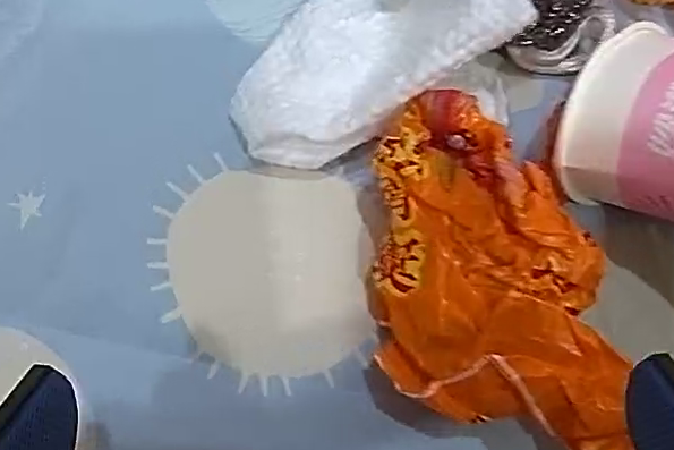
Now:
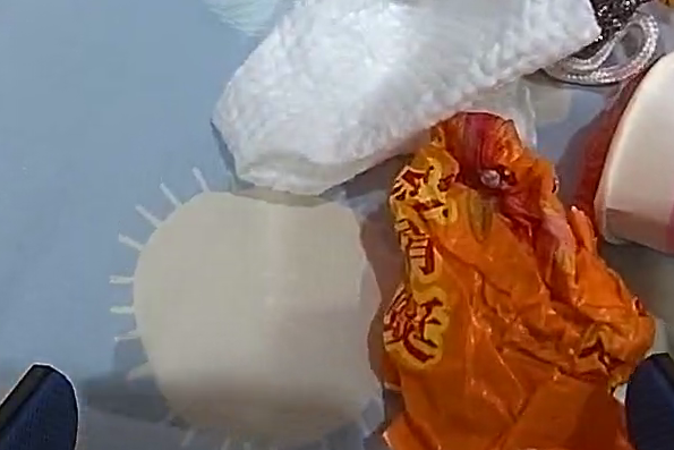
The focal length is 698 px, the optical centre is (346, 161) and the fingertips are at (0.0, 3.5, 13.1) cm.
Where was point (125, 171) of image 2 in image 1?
[154, 155]
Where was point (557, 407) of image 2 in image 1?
[516, 320]
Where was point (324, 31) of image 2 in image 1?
[318, 35]
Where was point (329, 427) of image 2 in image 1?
[332, 359]
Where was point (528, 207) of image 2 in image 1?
[487, 161]
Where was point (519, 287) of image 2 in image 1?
[479, 223]
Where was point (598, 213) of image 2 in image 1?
[556, 171]
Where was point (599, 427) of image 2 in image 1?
[553, 337]
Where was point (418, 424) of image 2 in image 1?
[404, 346]
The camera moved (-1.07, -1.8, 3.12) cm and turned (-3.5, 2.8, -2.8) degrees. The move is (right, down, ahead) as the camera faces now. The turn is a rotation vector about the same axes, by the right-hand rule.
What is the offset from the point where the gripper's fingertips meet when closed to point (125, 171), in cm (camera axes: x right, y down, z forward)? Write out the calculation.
Same point in image 1: (154, 155)
Lens distortion: small
Corrected for the turn = (154, 155) rotated by (3.5, -2.8, 2.8) degrees = (118, 101)
Shift in y = 101 - 171 = -70 px
Pixels from centre = 101 - 161 = -60 px
Depth = (focal length * move down - pixels from centre * move ahead) / shift = (698 * (-1.8) - (-60) * 3.12) / (-70) = (-1256.4 - (-187.2)) / (-70) = -1069.2 / (-70) = 15.3 cm
Right of the camera: about -5.0 cm
Down from the camera: about 0.2 cm
From the fingertips = (right, down, depth) - fingertips = (-5.0, 0.2, 15.3) - (0.0, 3.5, 13.1) = (-5.0, -3.3, 2.2) cm
If I closed now, would that point be between the fingertips? no
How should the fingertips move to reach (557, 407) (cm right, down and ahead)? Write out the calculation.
Same point in image 1: (516, 320)
Lens distortion: too large to triangulate
Depth: about 11.7 cm
Right of the camera: about 3.8 cm
Down from the camera: about 4.5 cm
From the fingertips = (right, down, depth) - fingertips = (3.8, 4.5, 11.7) - (0.0, 3.5, 13.1) = (3.8, 1.0, -1.4) cm
If I closed now, would that point be between the fingertips? maybe
